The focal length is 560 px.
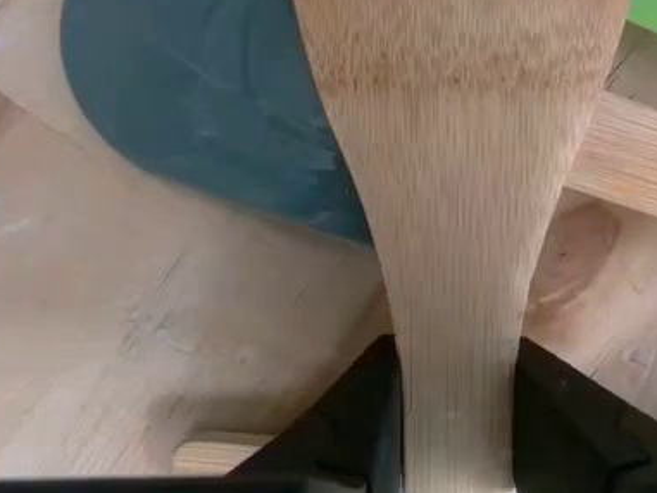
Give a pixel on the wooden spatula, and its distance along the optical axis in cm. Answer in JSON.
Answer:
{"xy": [461, 157], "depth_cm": 8.3}

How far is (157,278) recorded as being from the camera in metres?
0.09

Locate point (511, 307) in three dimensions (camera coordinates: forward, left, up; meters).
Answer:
(0.085, -0.029, -0.010)

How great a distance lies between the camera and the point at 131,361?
0.289 feet

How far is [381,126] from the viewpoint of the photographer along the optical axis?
0.277 ft

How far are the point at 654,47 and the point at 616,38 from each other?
0.057 feet

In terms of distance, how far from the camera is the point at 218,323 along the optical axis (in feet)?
0.29

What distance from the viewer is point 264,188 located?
88 mm

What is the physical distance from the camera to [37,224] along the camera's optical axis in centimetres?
8.6

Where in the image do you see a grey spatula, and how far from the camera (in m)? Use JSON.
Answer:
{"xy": [193, 80], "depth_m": 0.086}

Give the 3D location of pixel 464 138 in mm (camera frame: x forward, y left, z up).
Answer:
(83, -21, 16)

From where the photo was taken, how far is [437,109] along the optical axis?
8.3 cm

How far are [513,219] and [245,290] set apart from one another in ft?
0.14

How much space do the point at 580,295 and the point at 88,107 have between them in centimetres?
8.3

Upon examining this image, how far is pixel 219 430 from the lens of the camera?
0.09m
